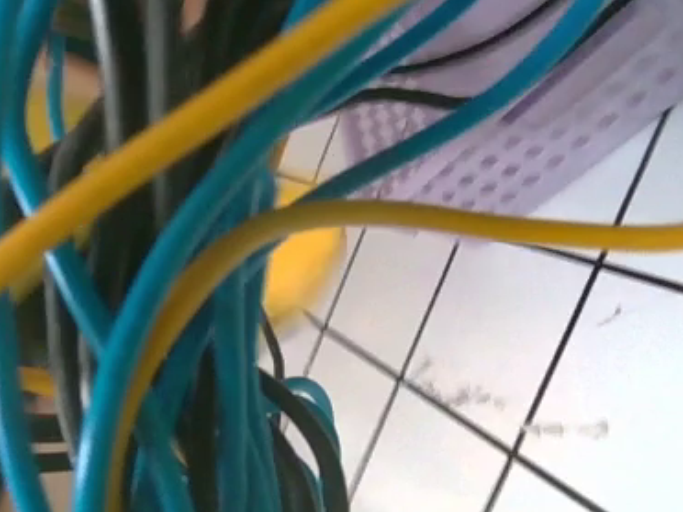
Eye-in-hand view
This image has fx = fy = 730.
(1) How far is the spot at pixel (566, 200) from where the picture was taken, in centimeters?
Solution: About 38.8cm.
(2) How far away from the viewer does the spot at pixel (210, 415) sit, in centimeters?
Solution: About 6.6cm.
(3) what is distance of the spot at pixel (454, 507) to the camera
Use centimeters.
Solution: About 38.1cm.
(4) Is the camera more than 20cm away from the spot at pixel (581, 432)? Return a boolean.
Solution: True
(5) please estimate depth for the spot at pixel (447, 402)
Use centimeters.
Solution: About 40.9cm.
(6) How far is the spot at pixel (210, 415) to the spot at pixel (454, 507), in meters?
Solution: About 0.343m.
